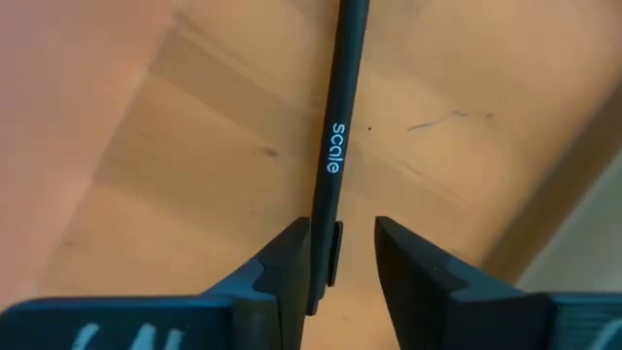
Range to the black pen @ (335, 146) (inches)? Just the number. 4.6
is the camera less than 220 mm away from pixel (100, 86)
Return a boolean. True
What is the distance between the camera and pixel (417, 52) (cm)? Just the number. 12.3
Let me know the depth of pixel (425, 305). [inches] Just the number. 2.7
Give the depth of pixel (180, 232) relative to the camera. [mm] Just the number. 126
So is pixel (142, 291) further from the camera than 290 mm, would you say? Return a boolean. False
